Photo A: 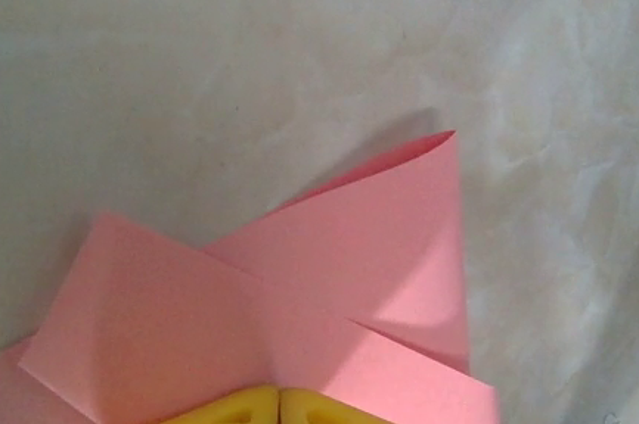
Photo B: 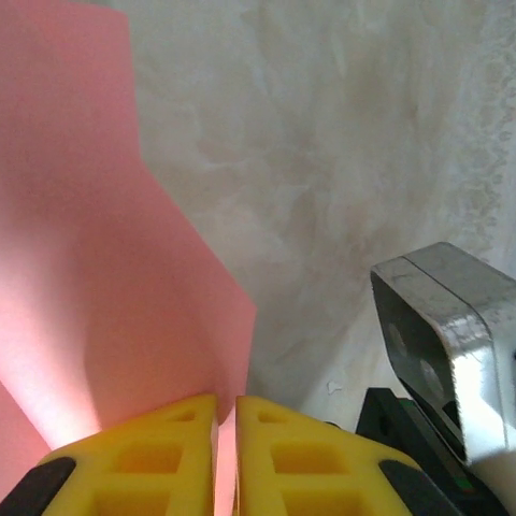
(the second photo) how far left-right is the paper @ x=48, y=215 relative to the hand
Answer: Left 3.6 cm
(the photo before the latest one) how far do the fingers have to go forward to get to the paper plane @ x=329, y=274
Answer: About 1.1 cm
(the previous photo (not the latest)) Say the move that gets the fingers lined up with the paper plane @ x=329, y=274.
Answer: Right 0.8 cm / up 2.0 cm
